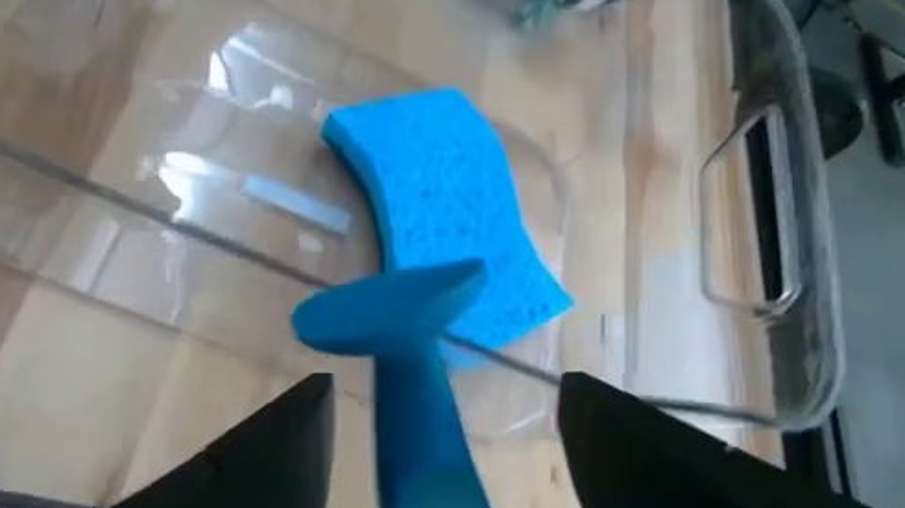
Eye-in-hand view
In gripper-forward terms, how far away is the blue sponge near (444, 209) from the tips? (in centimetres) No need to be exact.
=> 13 cm
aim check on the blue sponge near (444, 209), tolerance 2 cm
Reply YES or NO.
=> YES
